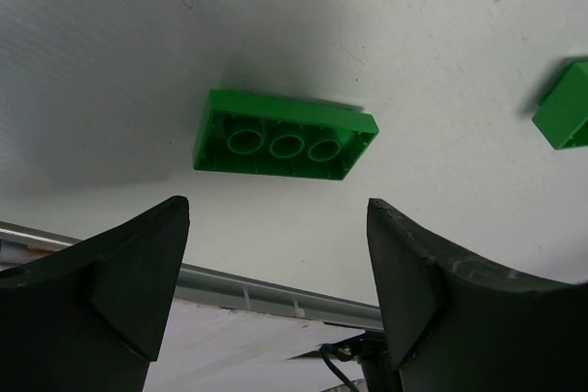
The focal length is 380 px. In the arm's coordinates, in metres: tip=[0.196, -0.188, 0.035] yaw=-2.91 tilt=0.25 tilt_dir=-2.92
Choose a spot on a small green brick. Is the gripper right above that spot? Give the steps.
Small green brick: at (250, 134)
Spot straight below the gripper: (263, 160)
Error right in the picture ≈ -0.004 m
Error up in the picture ≈ 0.025 m
Picture right, in the arm's axes = (cos(yaw), sin(yaw)) = (cos(-2.91), sin(-2.91)) = (-0.973, -0.230)
Picture up, in the arm's axes = (-sin(yaw), cos(yaw)) = (0.230, -0.973)
Move = error right · picture right + error up · picture up = -0.004 · (-0.973, -0.230) + 0.025 · (0.230, -0.973) = (0.010, -0.023) m
Goal = tip + move = (0.196, -0.188) + (0.010, -0.023) = (0.206, -0.211) m
Length of the move = √(0.010² + (-0.023)²) = 0.025 m
Lined up (within 0.02 m)? 0.025 ≥ 0.02, so no
